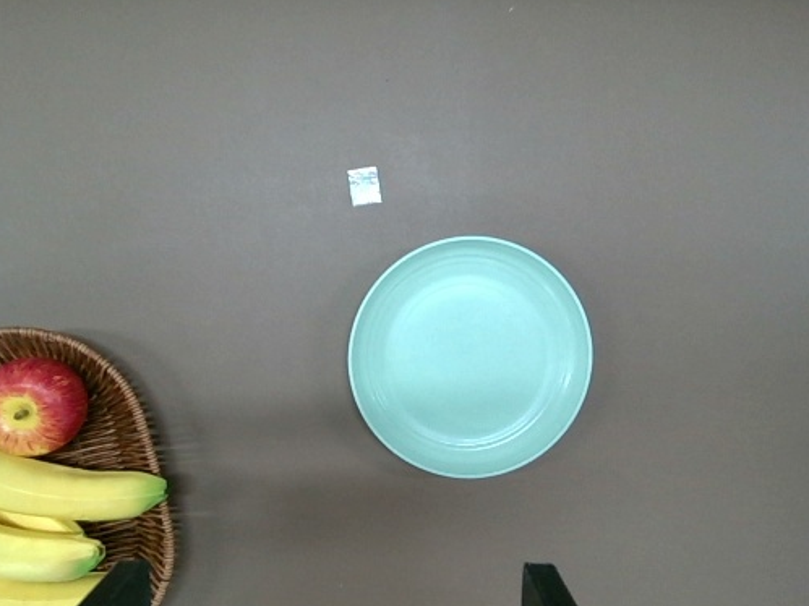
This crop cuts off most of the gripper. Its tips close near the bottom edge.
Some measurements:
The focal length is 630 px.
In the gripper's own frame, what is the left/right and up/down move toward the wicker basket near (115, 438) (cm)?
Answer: 20.7 to the left, then 5.1 down
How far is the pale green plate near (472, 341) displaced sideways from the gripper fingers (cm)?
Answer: 8.8 to the right
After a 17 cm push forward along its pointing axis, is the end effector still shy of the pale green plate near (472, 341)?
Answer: Yes.
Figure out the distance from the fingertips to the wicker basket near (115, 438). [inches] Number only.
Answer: 16.1
